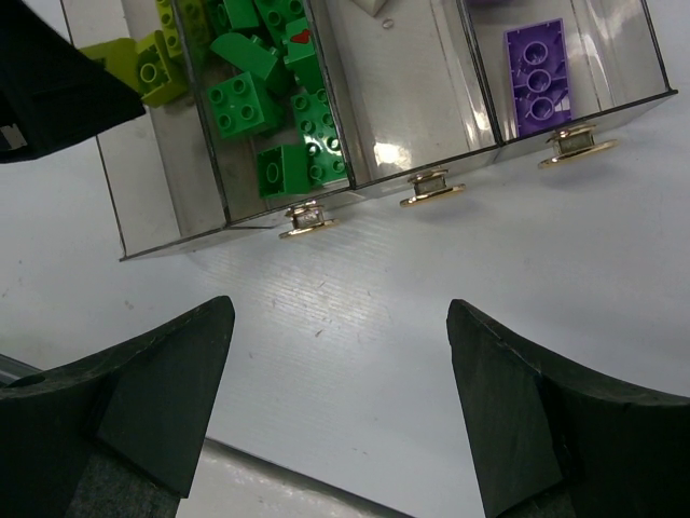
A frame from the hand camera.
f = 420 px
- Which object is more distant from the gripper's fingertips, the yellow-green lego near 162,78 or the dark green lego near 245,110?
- the yellow-green lego
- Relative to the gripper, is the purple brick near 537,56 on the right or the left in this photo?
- right
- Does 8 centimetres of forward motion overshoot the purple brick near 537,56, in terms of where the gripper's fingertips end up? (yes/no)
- no
